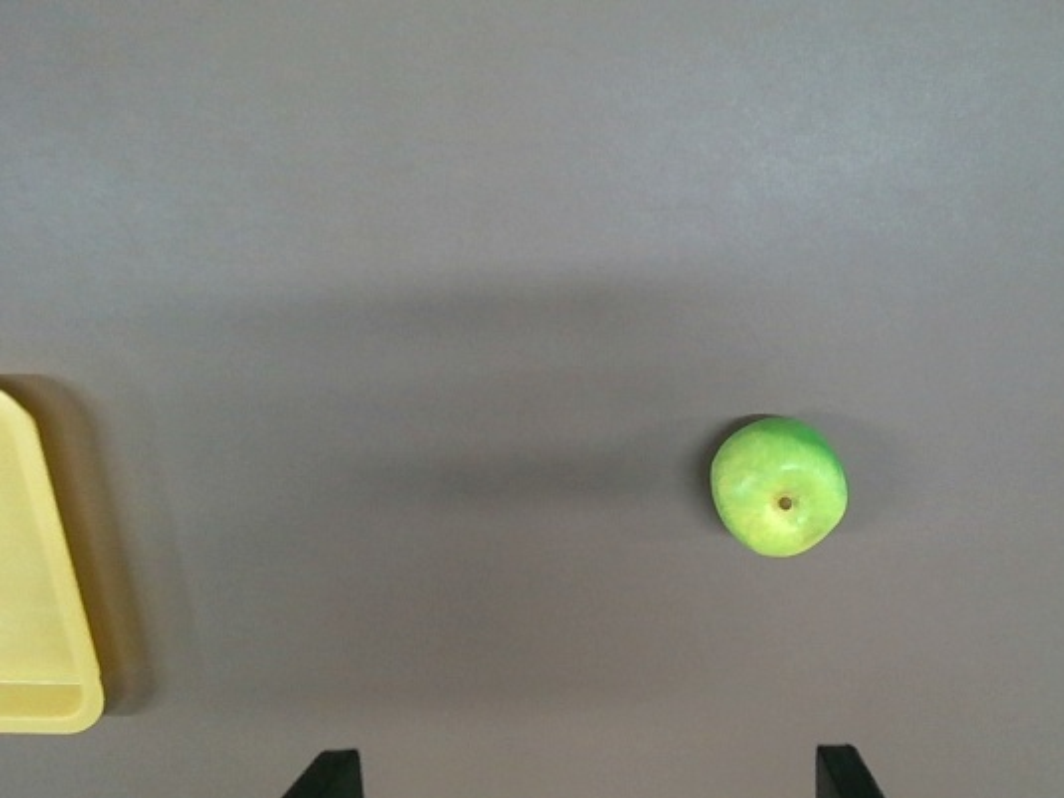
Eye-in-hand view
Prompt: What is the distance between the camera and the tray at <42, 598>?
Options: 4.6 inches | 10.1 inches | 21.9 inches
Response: 21.9 inches

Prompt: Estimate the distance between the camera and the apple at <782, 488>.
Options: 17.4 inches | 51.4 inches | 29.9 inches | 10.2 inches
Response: 17.4 inches

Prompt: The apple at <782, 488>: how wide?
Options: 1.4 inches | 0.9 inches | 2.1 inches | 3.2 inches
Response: 3.2 inches

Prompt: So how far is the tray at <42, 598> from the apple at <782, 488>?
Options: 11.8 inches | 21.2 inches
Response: 21.2 inches

